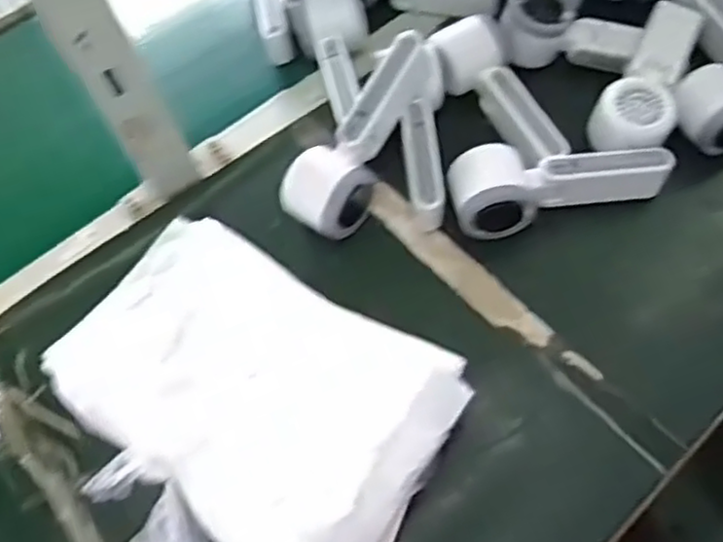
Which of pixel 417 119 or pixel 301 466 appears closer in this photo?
pixel 301 466

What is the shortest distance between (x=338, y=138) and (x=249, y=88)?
177 millimetres

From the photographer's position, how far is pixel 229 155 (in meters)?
0.601

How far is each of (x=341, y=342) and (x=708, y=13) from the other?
434mm

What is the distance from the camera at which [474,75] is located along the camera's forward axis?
1.895 feet

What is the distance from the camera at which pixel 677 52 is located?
55.7 centimetres

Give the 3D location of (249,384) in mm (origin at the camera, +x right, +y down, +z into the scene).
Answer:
(-69, 69, 435)

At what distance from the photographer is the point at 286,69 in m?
0.663

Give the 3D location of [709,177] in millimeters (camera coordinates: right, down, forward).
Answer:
(291, -78, 561)

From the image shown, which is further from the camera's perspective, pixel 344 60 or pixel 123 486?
pixel 344 60

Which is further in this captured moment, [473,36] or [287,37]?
[287,37]

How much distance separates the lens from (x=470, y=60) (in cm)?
57.5

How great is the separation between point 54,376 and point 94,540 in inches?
4.26

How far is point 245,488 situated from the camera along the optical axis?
0.410 m

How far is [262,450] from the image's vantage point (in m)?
0.416

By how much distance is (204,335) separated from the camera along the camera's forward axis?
45.4 centimetres

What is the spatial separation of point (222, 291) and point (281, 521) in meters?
0.152

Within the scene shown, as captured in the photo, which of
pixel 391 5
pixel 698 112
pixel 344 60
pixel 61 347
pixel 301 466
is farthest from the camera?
pixel 391 5

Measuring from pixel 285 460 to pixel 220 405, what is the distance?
0.052 m

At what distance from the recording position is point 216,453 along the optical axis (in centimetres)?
41.9

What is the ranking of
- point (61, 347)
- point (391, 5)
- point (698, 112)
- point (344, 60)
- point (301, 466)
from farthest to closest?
point (391, 5)
point (344, 60)
point (698, 112)
point (61, 347)
point (301, 466)

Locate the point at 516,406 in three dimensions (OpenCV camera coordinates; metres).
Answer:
(0.108, 0.093, 0.484)

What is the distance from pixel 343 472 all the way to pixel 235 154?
1.003ft
